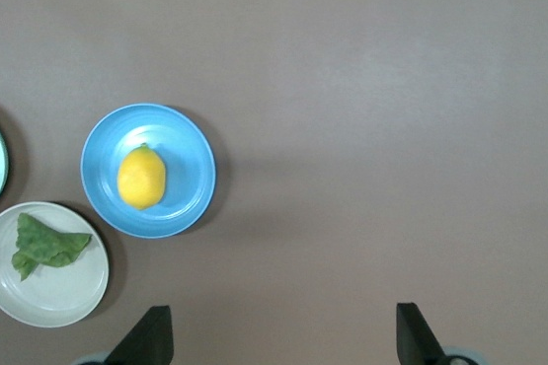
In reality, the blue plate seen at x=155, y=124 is 198 mm wide.
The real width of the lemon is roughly 74 mm.
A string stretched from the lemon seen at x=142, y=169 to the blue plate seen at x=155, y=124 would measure 79 mm.
